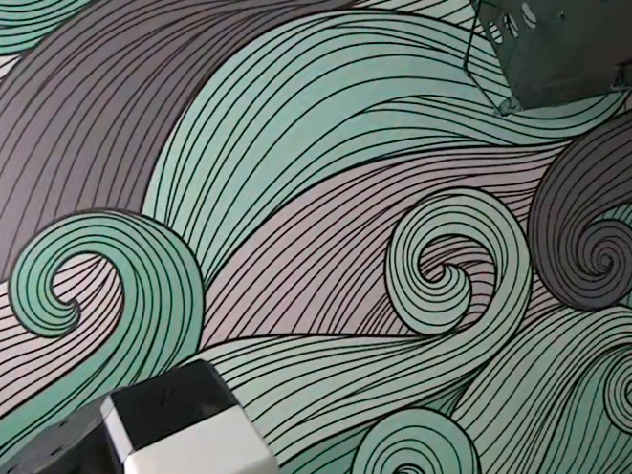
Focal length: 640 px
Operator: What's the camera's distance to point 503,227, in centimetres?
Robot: Around 69.0 cm.
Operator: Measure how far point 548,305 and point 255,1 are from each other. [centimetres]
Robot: Around 43.5 cm.
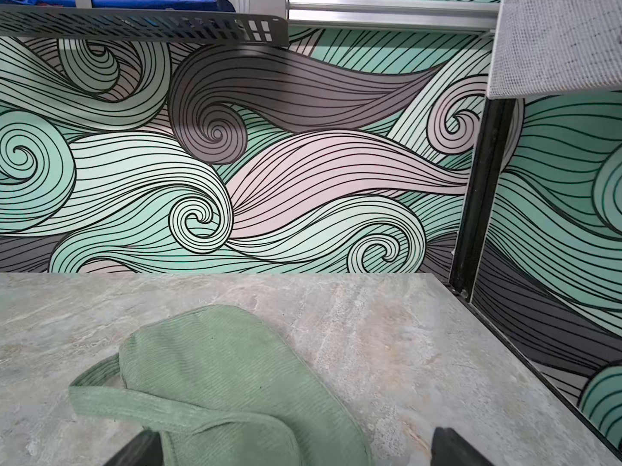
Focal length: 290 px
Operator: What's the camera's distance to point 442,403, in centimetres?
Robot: Around 27.4 cm.
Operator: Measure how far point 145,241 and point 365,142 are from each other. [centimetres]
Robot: Around 42.4 cm.
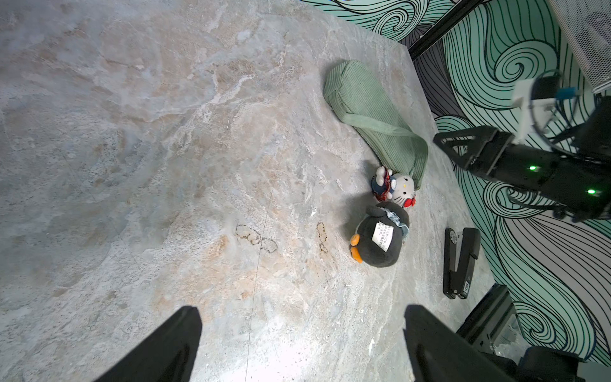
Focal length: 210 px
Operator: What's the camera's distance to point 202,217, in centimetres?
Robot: Around 24.5 cm.
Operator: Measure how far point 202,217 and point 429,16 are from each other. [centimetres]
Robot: Around 80.0 cm.
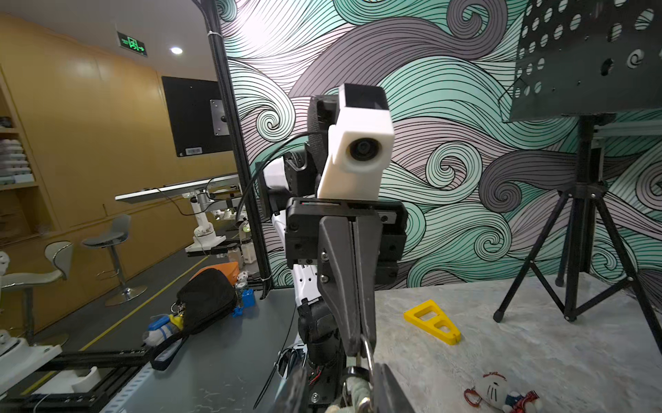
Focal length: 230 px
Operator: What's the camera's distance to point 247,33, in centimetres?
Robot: Around 66.5 cm.
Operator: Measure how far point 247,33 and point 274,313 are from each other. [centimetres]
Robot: Around 75.7 cm.
